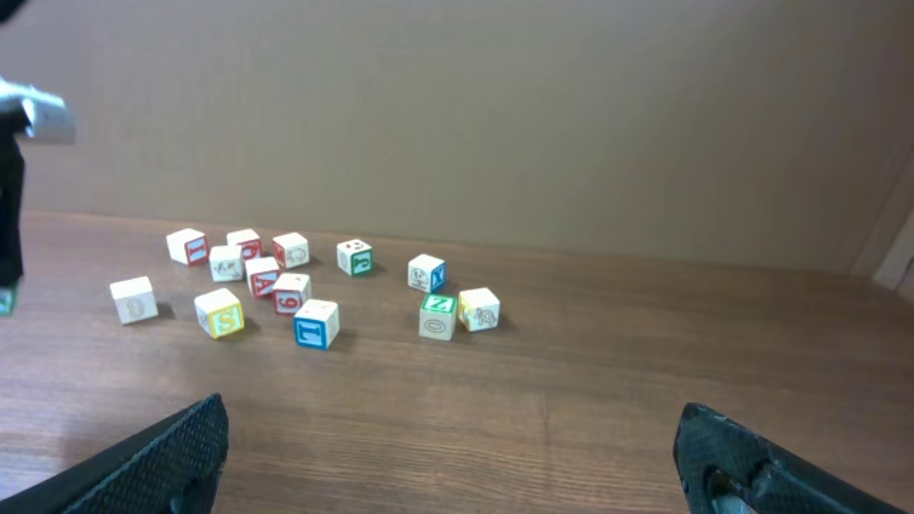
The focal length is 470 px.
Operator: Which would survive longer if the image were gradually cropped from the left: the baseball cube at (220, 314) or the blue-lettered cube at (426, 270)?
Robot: the blue-lettered cube
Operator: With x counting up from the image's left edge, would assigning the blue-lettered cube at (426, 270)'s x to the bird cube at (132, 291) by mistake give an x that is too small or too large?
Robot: too large
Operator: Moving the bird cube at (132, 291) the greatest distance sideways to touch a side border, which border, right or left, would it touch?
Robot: right
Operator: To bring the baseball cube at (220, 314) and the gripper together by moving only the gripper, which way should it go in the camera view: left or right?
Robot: left
